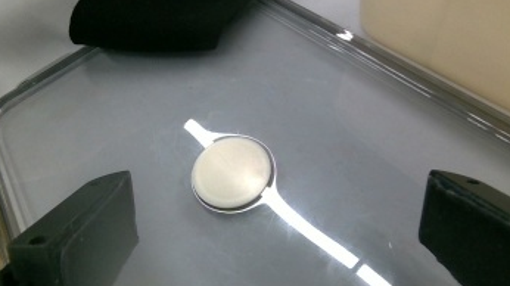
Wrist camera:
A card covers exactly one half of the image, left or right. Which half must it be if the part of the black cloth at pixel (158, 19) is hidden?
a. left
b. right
a.

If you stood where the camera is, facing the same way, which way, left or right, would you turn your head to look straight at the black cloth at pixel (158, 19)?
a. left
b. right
a.

